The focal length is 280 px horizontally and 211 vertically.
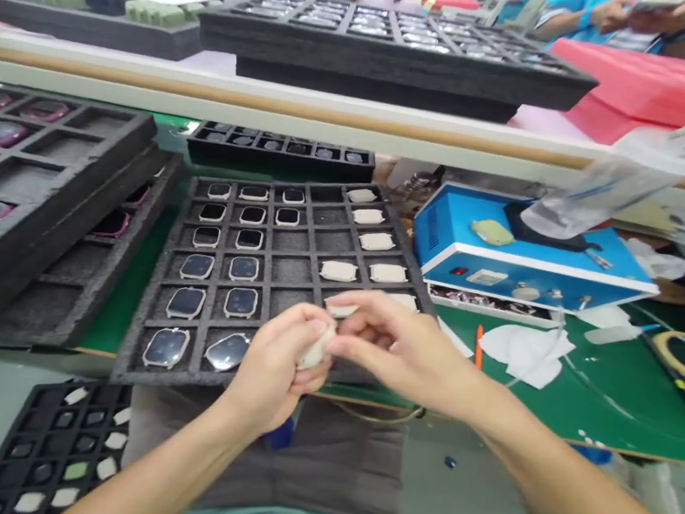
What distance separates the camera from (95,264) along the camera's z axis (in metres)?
0.287

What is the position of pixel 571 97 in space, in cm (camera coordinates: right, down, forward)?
(24.7, -23.2, 34.2)

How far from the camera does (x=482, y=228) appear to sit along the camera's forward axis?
1.260 ft

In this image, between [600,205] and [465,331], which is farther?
[465,331]

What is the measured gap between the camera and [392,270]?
427 millimetres

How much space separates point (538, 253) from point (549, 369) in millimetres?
212

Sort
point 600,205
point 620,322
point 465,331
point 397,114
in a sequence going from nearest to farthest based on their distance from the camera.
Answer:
point 397,114, point 600,205, point 465,331, point 620,322

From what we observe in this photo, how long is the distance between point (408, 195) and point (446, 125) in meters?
0.240

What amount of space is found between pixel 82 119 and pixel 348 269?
0.431m

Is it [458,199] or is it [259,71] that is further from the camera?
[458,199]

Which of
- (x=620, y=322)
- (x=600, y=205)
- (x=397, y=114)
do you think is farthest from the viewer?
(x=620, y=322)

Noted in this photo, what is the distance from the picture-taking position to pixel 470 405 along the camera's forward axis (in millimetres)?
216

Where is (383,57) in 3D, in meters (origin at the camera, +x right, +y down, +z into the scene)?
(0.043, -0.285, 0.303)

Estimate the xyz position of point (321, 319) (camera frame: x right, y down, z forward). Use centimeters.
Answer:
(-2.0, 7.2, 24.7)

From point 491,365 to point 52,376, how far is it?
3.982 ft

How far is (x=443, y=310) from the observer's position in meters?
0.442

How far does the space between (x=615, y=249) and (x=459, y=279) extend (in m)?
0.200

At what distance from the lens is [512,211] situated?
440 millimetres

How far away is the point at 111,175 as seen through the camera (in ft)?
0.943

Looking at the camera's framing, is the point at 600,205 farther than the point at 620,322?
No

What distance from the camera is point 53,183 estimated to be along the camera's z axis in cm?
22.9

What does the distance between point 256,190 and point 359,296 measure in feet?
1.212

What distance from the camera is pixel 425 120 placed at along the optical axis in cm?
31.7
